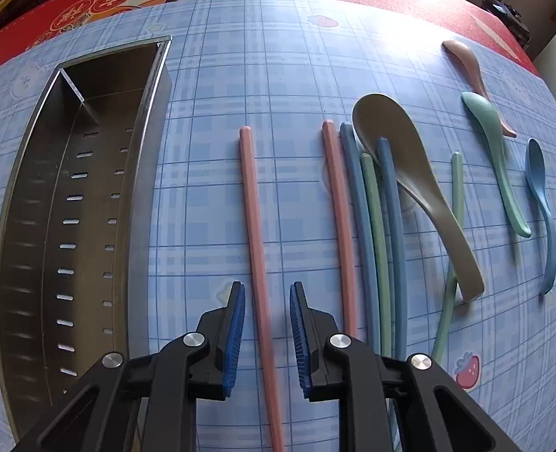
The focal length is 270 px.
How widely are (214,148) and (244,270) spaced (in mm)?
74

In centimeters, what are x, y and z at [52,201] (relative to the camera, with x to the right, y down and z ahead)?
(-15.1, -1.6, 13.4)

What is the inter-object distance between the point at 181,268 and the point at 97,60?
150 millimetres

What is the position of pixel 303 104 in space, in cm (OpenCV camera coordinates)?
(1.7, -8.1, 16.7)

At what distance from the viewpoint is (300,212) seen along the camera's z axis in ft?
0.482

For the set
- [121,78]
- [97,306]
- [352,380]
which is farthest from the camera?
[121,78]

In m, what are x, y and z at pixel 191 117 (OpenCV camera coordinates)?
(-0.056, -0.070, 0.158)

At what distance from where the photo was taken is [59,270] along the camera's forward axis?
0.408ft

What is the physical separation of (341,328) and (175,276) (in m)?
0.091

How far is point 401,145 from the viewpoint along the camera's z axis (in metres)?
0.148

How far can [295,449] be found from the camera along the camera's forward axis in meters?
0.111

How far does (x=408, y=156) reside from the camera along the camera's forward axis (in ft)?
0.483

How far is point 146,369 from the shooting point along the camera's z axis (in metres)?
0.066

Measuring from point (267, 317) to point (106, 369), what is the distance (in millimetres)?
84

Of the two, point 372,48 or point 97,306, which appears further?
point 372,48

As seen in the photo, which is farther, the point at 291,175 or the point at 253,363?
the point at 291,175

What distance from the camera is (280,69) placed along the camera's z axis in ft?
0.575

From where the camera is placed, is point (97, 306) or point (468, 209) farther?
point (468, 209)

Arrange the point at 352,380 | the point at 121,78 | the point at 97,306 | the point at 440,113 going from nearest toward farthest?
the point at 352,380 < the point at 97,306 < the point at 121,78 < the point at 440,113

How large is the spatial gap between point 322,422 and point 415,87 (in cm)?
25.1

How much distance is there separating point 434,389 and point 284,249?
0.100 m

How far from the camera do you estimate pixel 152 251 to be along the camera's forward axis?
134 mm

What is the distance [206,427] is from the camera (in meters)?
0.111
